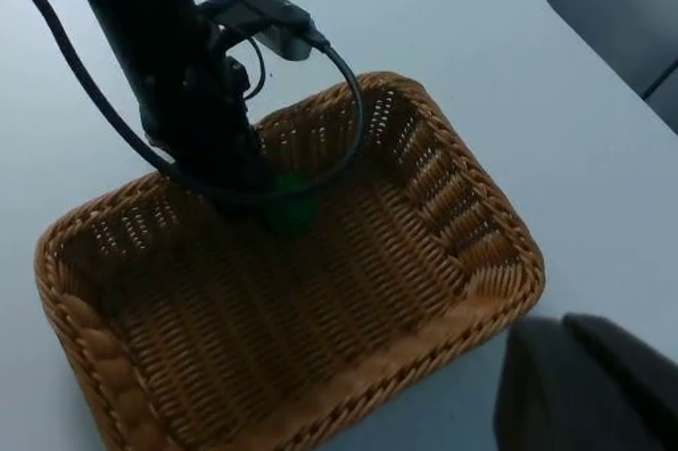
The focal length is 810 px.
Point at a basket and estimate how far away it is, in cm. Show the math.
Location: (98, 346)
Opposite edges: (78, 382), (498, 187)
Size in pixels = sqrt((498 - 78)^2 + (382 - 187)^2) = 463 px
Actual size ≈ 29.5 cm
Distance = focal length * actual size / size in pixels = 810 * 29.5 / 463 = 51.6 cm
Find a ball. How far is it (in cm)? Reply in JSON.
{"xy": [289, 207], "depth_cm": 56.8}
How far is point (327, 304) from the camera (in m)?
0.558
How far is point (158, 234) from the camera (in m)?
0.552
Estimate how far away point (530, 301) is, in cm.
50.8
